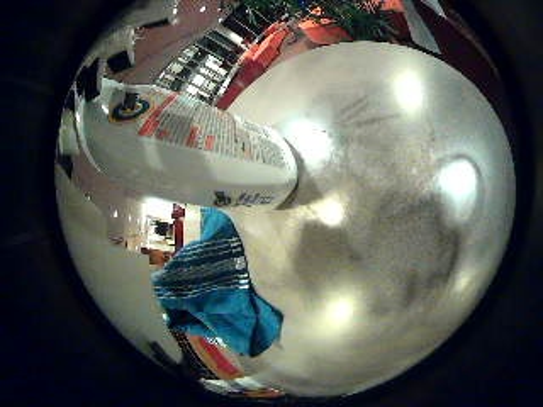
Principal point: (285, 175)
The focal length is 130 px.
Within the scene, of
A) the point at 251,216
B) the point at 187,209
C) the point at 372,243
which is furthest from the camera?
the point at 187,209

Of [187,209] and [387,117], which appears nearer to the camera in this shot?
[387,117]

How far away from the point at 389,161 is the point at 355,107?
2.21 inches

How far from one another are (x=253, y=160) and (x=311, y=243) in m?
0.077

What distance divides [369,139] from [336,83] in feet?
0.259

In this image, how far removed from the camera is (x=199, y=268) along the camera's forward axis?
10.2 centimetres

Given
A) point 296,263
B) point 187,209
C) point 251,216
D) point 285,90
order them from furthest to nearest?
point 187,209 > point 285,90 > point 251,216 > point 296,263

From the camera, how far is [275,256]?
4.26 inches

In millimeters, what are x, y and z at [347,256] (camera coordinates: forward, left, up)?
(71, -39, -60)

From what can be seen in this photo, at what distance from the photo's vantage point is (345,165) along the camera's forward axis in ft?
0.302

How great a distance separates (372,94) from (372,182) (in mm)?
77

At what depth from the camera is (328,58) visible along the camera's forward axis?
0.140 meters

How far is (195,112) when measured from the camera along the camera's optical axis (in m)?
0.065

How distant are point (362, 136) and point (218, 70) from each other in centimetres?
567.7

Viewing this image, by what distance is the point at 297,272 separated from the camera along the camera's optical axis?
89 mm

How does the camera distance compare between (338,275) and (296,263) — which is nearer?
(338,275)

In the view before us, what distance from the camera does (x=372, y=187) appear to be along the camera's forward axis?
7.5 centimetres

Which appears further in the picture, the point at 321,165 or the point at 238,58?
the point at 238,58

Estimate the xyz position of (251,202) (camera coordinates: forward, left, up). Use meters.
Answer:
(0.092, 0.028, -0.025)

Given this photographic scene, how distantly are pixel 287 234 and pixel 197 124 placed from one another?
0.110 meters

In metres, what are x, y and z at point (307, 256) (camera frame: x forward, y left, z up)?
(0.089, -0.015, -0.071)

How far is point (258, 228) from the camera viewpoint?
0.443ft

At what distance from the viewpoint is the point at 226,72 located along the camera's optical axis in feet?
12.290
